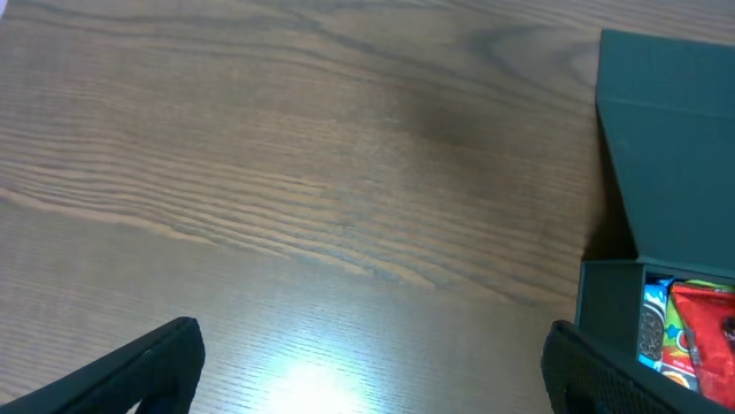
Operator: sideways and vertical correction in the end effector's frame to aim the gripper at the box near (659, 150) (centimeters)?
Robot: Go 26.4 centimetres to the right and 2.9 centimetres down.
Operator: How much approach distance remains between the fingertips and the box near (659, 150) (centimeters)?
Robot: 25.4 centimetres or so.
